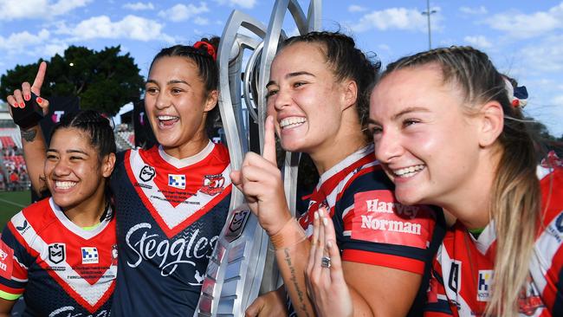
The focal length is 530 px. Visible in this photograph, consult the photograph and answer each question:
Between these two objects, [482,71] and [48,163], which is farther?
[48,163]

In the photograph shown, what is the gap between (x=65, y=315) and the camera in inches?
98.7

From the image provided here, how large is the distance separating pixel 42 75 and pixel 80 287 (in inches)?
51.0

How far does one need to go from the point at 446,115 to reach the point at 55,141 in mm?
1981

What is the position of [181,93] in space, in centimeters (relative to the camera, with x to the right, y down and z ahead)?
(-49, -32, 261)

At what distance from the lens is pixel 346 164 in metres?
1.98

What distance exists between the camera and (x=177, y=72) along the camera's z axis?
2.60 meters

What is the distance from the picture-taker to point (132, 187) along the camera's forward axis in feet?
8.66

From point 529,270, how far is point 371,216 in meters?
0.46

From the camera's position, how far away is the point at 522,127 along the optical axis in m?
1.59

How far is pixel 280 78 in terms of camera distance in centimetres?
203

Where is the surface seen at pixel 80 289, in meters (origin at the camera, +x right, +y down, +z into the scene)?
(-0.95, 0.62, 2.52)

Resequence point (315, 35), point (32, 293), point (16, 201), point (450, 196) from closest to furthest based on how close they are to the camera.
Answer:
point (450, 196) < point (315, 35) < point (32, 293) < point (16, 201)

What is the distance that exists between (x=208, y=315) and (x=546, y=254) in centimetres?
144

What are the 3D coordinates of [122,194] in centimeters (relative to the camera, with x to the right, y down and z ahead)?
(-79, 18, 263)

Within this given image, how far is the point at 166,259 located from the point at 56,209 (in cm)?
67

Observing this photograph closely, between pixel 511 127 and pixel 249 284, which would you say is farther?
pixel 249 284

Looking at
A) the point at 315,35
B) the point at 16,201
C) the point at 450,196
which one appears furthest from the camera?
the point at 16,201

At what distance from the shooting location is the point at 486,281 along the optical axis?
157 centimetres

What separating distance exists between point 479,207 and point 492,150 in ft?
0.56

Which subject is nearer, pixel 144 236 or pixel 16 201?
pixel 144 236

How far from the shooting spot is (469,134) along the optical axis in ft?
4.92

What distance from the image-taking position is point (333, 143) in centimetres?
203
